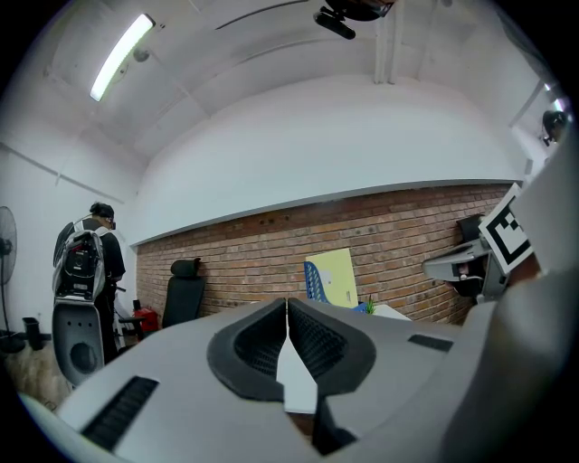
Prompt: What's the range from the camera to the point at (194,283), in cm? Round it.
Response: 89 cm.

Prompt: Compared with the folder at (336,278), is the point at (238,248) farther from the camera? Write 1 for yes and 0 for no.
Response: 1

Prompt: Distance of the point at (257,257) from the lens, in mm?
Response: 935 mm.

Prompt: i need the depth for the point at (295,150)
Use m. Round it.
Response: 0.89 m.

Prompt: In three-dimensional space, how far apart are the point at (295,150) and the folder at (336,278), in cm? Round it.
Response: 87 cm.

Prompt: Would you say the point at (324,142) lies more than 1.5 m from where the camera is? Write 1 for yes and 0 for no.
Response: 0

